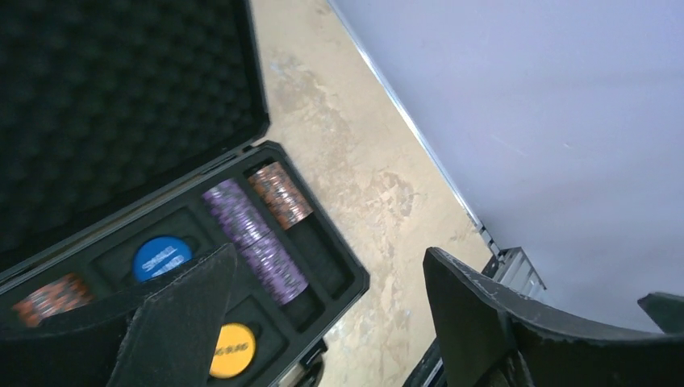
(1) Work out whether point <439, 119> or point <352, 155> is the more distant one.
Solution: Point <439, 119>
(2) Work out how far point <508, 158> is from the camera's viewpoint. (Unit: cm)
Solution: About 55.4 cm
(3) Please determine how far apart point <340, 224> and point <366, 298> are. (Unit: cm)
Solution: About 10.5 cm
